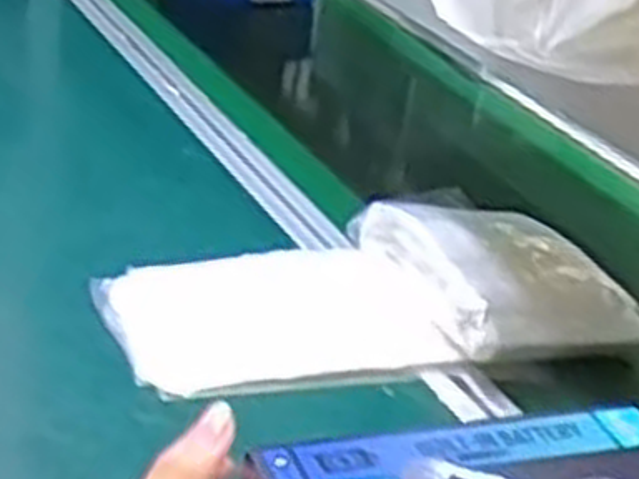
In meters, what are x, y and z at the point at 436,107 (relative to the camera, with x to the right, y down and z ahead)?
(0.139, -0.157, 1.614)

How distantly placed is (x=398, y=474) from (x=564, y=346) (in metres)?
0.36

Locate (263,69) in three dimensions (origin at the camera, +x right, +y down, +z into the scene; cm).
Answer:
(-7.0, -21.1, 166.7)

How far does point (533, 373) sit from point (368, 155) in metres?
0.80

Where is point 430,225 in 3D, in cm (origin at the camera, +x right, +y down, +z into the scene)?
(7.1, -0.9, 87.0)

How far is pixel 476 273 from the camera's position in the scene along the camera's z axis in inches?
32.74

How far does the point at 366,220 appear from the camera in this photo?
35.80 inches

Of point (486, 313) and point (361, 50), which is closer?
point (486, 313)

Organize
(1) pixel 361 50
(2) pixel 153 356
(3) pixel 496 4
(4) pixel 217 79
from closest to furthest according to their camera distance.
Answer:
(3) pixel 496 4 < (2) pixel 153 356 < (4) pixel 217 79 < (1) pixel 361 50

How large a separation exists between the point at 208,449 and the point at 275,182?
64.6 centimetres

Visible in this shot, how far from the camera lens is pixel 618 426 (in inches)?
20.73

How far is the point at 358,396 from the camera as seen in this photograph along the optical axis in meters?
0.78

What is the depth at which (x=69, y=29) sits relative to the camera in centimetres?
158.8

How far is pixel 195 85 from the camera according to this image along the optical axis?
126.9 cm

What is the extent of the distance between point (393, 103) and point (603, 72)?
101.0cm

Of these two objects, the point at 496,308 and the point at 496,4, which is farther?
the point at 496,308

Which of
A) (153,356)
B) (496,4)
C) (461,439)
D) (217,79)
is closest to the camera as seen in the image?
(461,439)

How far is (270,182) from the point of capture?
107.4 centimetres

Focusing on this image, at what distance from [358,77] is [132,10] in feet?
1.11

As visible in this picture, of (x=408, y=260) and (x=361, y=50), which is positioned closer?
(x=408, y=260)

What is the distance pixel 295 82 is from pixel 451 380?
949mm

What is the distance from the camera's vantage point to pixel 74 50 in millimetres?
1595

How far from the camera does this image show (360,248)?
0.90 meters
